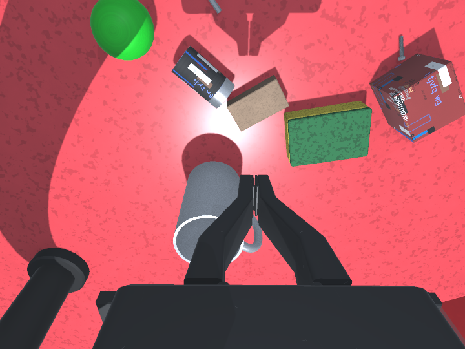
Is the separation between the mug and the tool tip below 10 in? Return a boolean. true
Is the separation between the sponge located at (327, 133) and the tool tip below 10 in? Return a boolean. true
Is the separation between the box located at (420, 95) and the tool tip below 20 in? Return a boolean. true
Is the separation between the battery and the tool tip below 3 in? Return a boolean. false
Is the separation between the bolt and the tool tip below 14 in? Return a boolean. true
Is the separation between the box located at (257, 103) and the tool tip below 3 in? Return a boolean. false
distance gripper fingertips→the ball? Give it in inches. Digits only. 7.2
